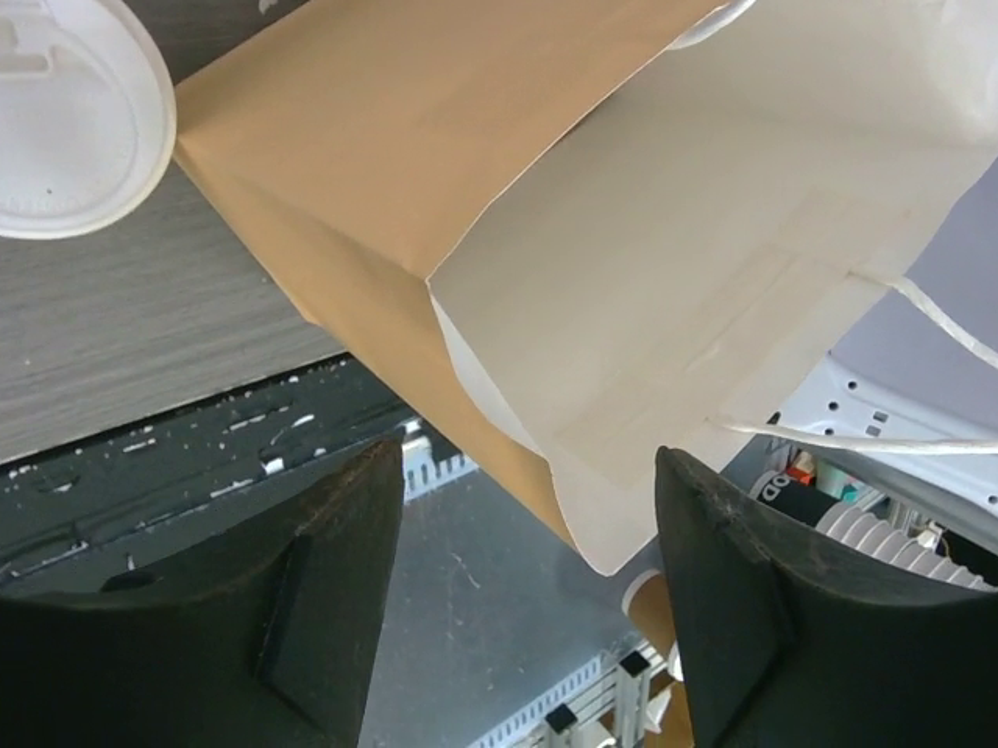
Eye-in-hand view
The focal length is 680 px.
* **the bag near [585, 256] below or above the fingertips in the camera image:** above
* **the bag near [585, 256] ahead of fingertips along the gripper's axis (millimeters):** 168
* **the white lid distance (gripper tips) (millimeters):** 194
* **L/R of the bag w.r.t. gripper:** right
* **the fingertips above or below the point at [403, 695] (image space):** above
